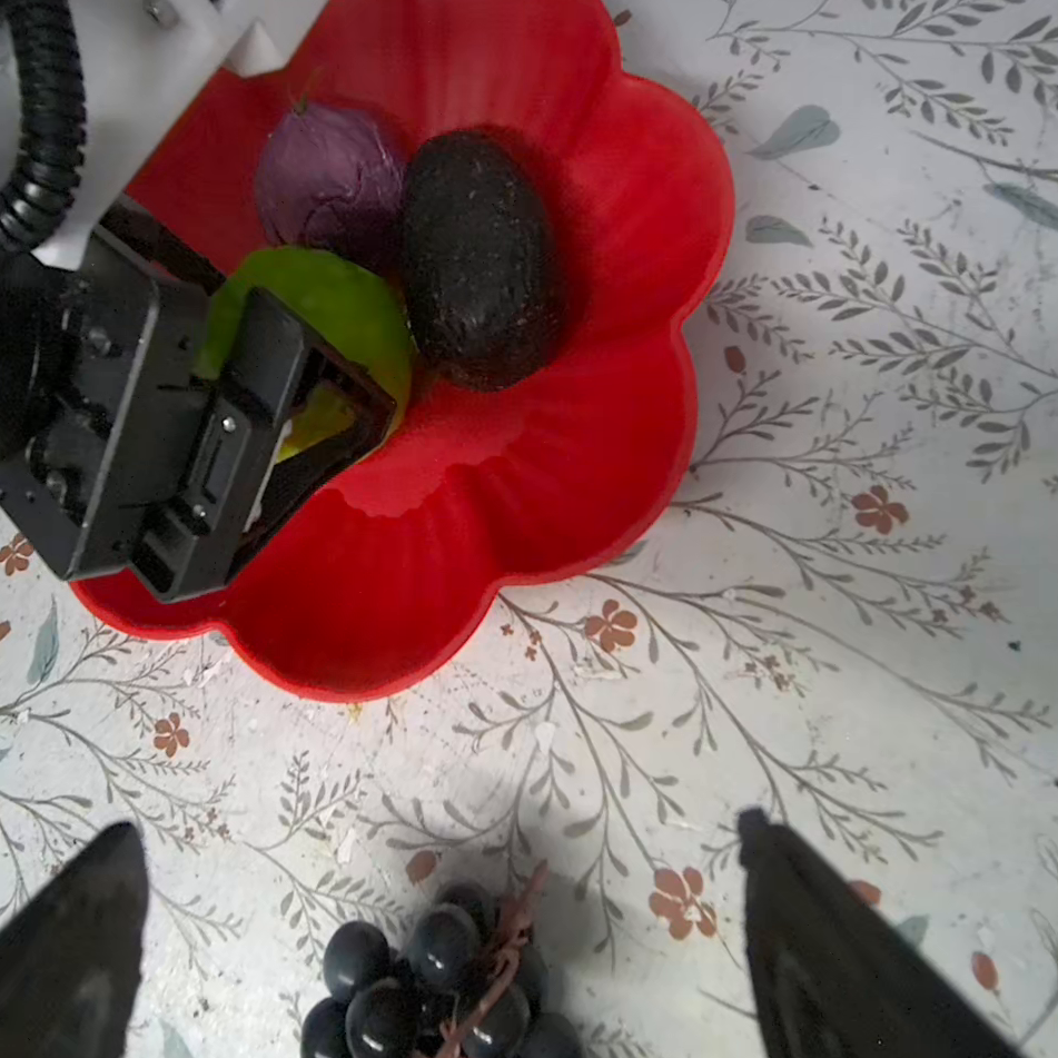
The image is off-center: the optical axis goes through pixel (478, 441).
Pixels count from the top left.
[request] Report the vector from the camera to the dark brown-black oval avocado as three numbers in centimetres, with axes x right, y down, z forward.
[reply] (0.8, -5.9, 23.7)
